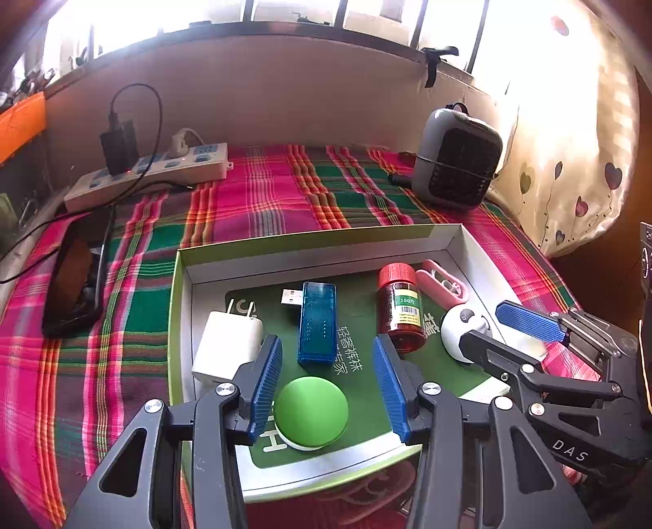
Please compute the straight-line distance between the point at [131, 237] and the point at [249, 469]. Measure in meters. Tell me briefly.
Taking depth into account, the point at [131, 237] and the point at [249, 469] are 0.229 m apart.
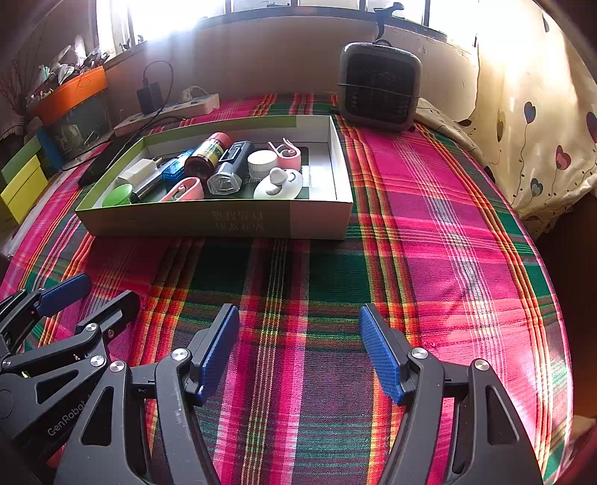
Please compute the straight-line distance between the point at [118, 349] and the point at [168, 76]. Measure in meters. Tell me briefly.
Taking depth into account, the point at [118, 349] and the point at [168, 76] are 0.584 m apart.
